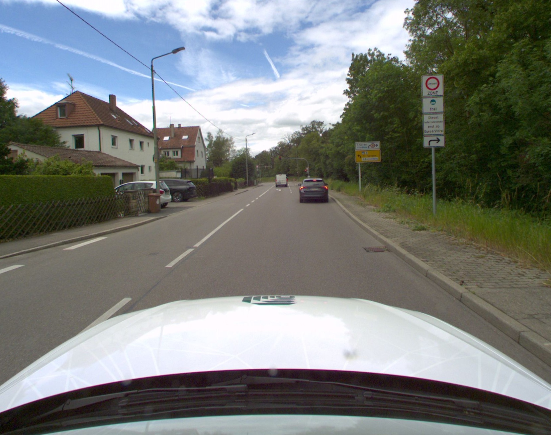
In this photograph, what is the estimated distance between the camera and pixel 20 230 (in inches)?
360

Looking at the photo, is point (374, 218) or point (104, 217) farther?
point (104, 217)

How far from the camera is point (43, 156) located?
17.3 m

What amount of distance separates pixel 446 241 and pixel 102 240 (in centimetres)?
896

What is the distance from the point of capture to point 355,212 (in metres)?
13.4

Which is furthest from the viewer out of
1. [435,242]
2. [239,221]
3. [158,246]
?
[239,221]

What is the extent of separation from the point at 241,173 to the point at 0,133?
38856mm

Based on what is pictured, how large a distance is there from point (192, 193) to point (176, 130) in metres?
44.5

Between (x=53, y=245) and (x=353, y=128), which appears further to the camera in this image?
(x=353, y=128)

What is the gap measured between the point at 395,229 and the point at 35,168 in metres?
18.0

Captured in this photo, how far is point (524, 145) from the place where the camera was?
530 inches

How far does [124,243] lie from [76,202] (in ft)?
14.6

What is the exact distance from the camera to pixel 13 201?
352 inches

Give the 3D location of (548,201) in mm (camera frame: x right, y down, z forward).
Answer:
(10660, -687, 13032)

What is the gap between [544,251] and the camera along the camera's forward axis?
501cm

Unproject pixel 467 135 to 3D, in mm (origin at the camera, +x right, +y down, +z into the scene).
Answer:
(11085, -4743, 18592)

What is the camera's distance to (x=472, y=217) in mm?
6911

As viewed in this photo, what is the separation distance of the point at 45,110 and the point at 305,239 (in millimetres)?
33234

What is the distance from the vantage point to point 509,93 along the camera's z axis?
40.6 feet

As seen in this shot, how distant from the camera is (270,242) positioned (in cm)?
818

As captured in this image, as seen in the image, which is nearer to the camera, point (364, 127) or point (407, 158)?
point (407, 158)

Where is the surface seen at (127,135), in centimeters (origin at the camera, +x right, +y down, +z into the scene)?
(-1601, -865, 3326)

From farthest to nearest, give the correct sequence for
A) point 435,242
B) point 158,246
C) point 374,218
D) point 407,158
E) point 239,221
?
1. point 407,158
2. point 239,221
3. point 374,218
4. point 158,246
5. point 435,242
